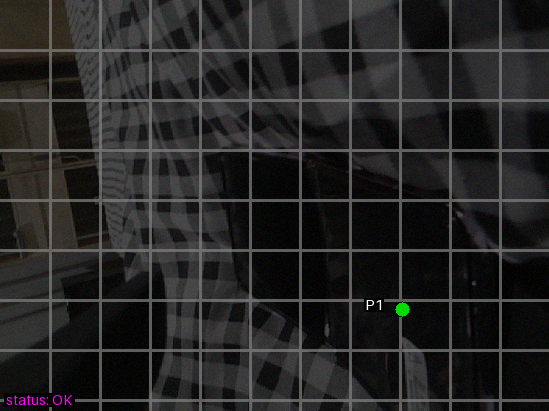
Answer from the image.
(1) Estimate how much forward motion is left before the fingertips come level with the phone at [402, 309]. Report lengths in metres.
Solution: 0.012 metres
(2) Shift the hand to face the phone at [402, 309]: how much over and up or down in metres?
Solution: Right by 0.018 metres, down by 0.009 metres
